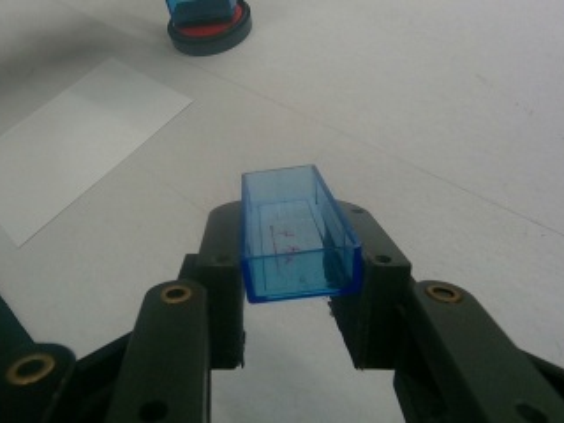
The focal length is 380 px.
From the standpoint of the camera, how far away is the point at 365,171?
8.60 inches

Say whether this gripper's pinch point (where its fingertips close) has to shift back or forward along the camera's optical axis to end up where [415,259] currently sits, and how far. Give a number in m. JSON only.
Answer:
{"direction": "forward", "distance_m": 0.074}

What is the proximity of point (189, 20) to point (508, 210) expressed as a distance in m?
0.255

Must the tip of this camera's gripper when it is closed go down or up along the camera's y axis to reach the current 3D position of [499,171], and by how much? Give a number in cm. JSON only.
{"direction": "up", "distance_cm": 2.7}

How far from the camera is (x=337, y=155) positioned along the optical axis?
0.226m

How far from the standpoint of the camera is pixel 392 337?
7.9cm

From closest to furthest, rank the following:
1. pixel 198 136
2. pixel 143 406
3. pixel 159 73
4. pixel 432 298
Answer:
1. pixel 143 406
2. pixel 432 298
3. pixel 198 136
4. pixel 159 73

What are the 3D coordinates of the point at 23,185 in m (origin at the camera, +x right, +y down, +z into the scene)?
(-0.172, -0.017, 0.240)

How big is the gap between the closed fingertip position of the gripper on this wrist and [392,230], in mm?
100

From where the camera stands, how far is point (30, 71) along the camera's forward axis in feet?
1.026

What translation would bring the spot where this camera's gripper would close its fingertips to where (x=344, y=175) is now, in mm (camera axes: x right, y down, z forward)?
(35, -27, 106)

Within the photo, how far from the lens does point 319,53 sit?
28.1cm

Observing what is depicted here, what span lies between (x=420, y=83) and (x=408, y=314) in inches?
8.48

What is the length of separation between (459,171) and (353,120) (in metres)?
0.068

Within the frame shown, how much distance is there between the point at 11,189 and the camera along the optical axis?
24.0 centimetres

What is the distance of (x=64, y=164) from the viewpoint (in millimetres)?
247

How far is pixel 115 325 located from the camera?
18.3 centimetres

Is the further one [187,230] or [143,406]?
[187,230]

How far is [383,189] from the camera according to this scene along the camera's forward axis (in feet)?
0.691

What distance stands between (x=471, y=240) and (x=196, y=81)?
8.22 inches

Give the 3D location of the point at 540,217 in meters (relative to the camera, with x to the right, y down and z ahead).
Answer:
(0.123, 0.003, 0.192)

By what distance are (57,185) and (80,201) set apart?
0.083 ft

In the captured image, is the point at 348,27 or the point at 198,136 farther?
the point at 348,27

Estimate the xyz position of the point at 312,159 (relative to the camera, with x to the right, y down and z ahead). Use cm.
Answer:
(1.8, -3.0, 22.7)

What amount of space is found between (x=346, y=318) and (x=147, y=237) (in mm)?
153

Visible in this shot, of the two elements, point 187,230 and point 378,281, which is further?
point 187,230

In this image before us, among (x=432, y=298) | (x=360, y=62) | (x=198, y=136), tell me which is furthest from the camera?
(x=360, y=62)
